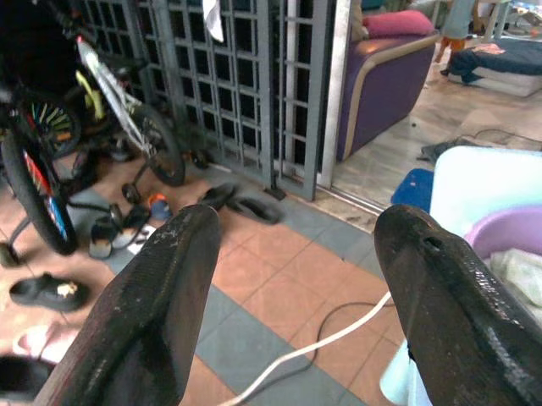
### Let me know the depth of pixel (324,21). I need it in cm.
99.4 cm.

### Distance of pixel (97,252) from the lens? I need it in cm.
115.8 cm.

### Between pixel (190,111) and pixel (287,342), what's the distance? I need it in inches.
43.0 in.

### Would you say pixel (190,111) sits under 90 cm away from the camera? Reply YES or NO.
NO.

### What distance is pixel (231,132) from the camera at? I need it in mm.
1463 mm.

